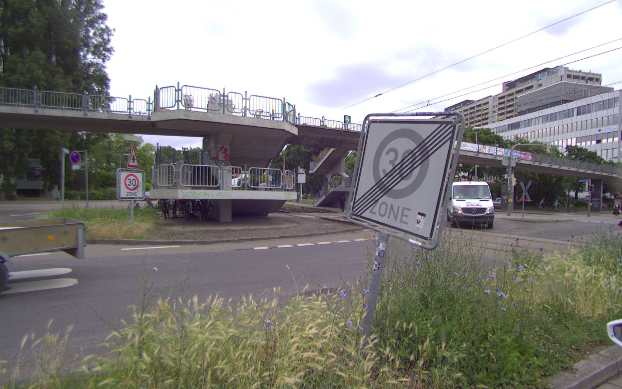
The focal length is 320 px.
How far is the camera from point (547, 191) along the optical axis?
56.9m

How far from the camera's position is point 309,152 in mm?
40733

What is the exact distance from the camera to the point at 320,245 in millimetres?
9089

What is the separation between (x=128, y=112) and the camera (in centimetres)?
1861

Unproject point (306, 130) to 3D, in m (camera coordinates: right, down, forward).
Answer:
(-0.51, -4.69, 23.53)

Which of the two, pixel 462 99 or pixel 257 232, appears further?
pixel 257 232

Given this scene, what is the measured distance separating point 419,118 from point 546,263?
458 centimetres

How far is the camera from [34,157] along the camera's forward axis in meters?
43.8

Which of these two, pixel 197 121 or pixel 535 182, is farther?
pixel 535 182

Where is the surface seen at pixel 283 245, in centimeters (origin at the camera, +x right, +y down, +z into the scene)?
(-84, 133, 906)

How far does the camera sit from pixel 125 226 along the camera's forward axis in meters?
9.81

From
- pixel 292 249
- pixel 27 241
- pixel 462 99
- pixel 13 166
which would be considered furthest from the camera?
pixel 13 166

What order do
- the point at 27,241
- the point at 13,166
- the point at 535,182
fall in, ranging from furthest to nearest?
the point at 535,182 > the point at 13,166 > the point at 27,241

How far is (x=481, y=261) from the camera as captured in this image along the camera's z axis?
7.12m

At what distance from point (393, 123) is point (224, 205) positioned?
12.9 metres

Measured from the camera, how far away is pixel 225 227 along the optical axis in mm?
11977

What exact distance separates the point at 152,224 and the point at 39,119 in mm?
12478

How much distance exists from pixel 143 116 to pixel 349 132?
46.3 ft

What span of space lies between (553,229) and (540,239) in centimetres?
382

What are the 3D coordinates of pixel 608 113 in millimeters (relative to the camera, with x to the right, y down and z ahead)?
(69763, -18833, 75413)

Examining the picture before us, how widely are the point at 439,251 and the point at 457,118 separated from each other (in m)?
6.74

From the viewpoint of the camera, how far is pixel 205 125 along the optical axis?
13.4 metres
